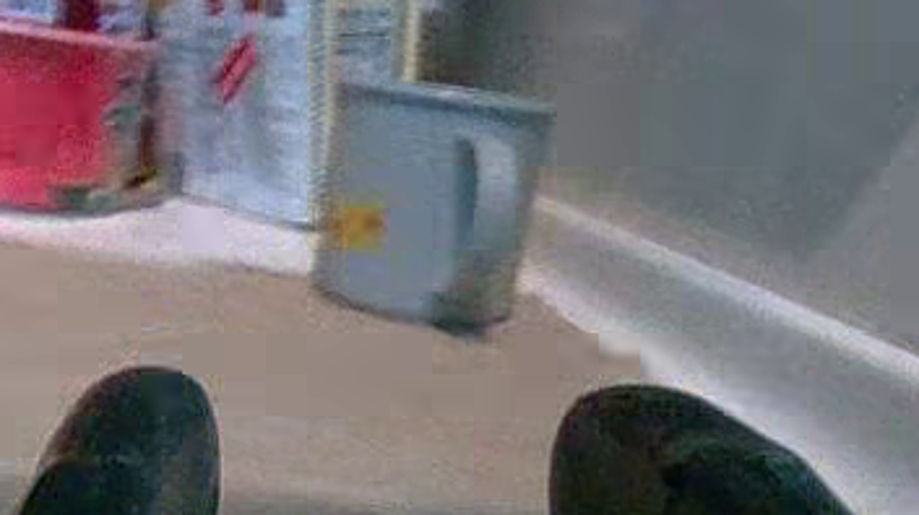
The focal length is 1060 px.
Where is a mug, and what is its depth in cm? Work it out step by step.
Position in the image: (430, 185)
Edges: (408, 318), (450, 87)
Size in the image = sqrt((450 - 408)**2 + (318 - 87)**2) = 235 px
Real size ~ 7.9 cm
Depth = focal length * real size / size in the image = 1060 * 7.9 / 235 = 35.6 cm
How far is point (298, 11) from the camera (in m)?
0.509
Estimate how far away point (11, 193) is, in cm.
47.8
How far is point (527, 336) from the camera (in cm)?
37.2
